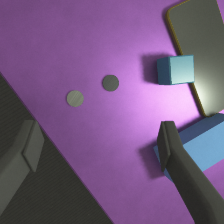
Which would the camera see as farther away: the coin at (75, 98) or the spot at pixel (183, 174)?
The coin at (75, 98).
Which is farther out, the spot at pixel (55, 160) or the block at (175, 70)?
The spot at pixel (55, 160).
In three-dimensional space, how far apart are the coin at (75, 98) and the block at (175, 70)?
12.0 cm.
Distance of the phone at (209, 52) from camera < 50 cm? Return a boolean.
True
